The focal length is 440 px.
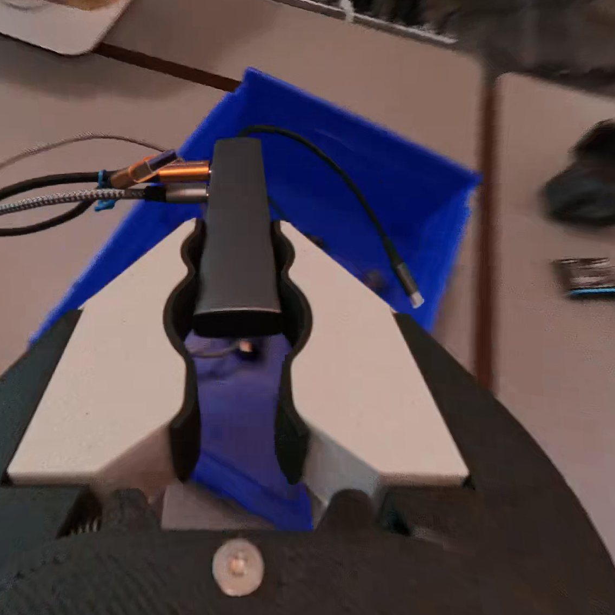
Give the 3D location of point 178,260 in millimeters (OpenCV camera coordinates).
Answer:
(-33, -12, 105)

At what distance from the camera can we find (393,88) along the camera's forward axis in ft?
1.718

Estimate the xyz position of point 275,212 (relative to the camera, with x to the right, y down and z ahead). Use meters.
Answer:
(-0.035, -0.097, 0.424)

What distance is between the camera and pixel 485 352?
1.428 feet

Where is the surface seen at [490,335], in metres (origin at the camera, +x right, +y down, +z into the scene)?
(0.163, 0.021, 0.442)

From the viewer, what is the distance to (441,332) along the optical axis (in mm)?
427

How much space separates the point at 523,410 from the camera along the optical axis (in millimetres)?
424

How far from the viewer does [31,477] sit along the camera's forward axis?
0.060 m

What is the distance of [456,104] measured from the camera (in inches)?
21.14

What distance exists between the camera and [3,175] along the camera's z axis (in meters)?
0.366

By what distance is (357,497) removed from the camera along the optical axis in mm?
65

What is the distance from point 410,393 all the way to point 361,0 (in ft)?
6.503

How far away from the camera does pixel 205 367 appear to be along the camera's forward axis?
358 millimetres
